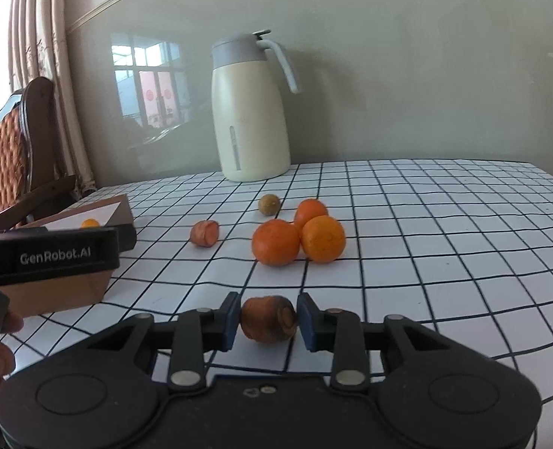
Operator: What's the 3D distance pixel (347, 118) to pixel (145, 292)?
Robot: Around 19.4in.
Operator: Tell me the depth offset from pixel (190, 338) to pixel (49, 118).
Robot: Around 19.6in.
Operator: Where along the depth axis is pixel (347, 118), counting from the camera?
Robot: Around 21.1in.
